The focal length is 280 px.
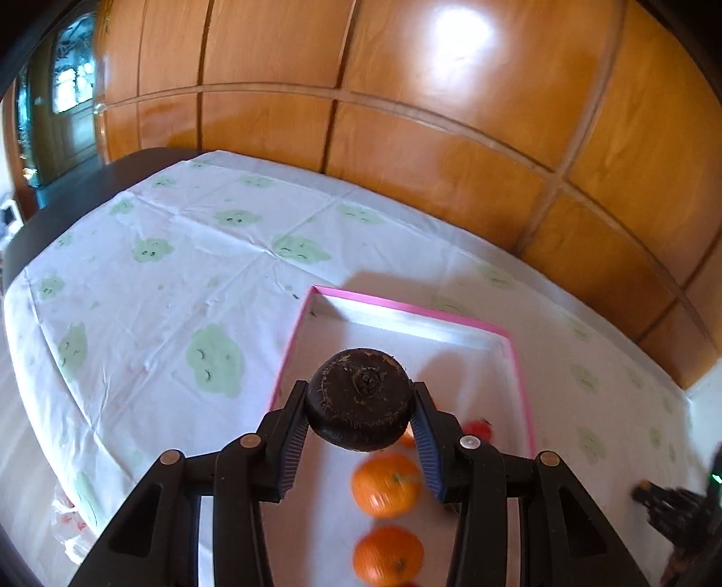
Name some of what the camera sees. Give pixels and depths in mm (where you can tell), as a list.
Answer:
- pink-rimmed white box [406, 308]: 226 mm
- small red fruit [478, 429]
- dark brown round fruit [359, 397]: 97 mm

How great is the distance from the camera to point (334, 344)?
8.63 inches

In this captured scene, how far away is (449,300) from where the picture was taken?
0.290 metres

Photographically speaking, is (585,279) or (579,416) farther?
(585,279)

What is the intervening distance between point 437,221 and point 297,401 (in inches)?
15.39

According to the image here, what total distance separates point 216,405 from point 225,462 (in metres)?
0.130

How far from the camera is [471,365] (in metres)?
0.232

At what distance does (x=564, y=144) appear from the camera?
0.266 m

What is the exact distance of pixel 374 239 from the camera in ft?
1.088

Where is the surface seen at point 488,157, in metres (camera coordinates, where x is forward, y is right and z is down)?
(0.340, 0.197, -0.239)

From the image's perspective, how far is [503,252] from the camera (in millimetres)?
403

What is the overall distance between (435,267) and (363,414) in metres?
0.264

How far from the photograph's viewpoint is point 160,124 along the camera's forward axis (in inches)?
19.83

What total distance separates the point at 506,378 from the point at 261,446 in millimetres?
217

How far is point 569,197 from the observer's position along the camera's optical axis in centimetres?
31.4

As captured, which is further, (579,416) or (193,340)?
(579,416)

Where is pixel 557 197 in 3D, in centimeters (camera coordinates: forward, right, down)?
(32.6, 31.2, -18.3)
